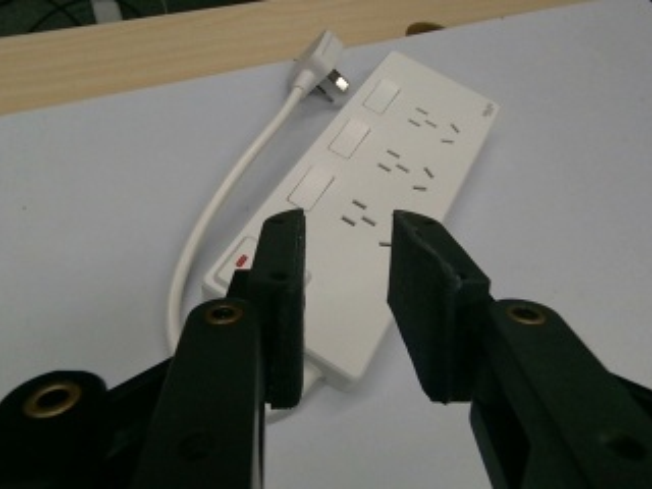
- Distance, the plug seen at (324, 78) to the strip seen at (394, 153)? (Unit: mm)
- 74 mm
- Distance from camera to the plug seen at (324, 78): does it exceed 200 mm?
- yes
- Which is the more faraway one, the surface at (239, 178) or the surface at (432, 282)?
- the surface at (239, 178)
